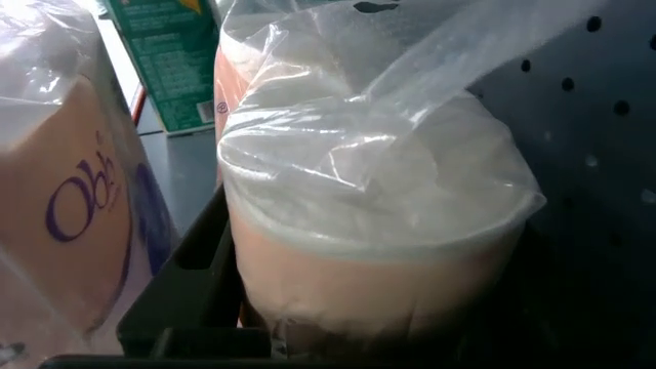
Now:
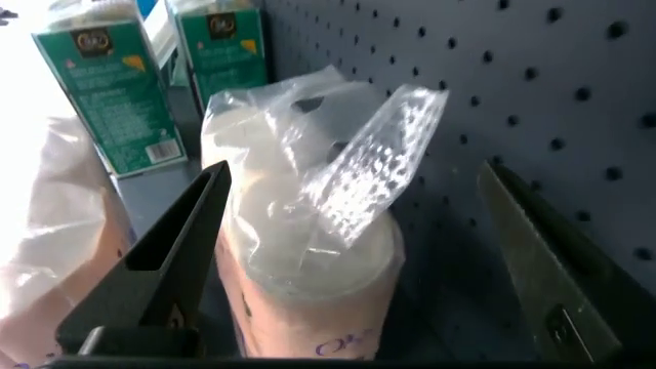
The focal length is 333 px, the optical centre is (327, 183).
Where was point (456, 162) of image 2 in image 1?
[626, 91]
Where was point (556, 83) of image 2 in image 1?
out of view
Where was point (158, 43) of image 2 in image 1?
[224, 4]
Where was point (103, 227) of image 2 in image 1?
[54, 112]
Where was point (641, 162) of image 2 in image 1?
out of view
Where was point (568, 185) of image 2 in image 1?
out of view
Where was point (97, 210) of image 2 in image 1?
[56, 94]
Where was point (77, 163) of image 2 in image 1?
[63, 50]
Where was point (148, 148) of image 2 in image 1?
[199, 104]
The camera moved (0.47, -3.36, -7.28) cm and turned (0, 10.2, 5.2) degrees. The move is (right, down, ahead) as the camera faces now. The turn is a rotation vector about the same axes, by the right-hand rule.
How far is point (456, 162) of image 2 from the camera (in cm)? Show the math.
Match in image 1: (626, 91)
Lens distortion: small
With the camera's turn undone = (626, 91) rotated by (0, -10.2, -5.2) degrees = (525, 81)
Parallax in y = 81 − 162 = -81 px
Pixels from centre = 81 − 183 = -102 px
Depth = (focal length × move down − pixels from centre × move ahead) / parallax = (333 × (-3.36) − (-102) × (-7.28)) / (-81) = (-1118.88 − 742.56) / (-81) = -1861.44 / (-81) = 23.0 cm
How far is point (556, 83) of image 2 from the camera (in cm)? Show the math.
Match in image 1: out of view, so can't triangulate
Estimated depth ≈ 16.5 cm
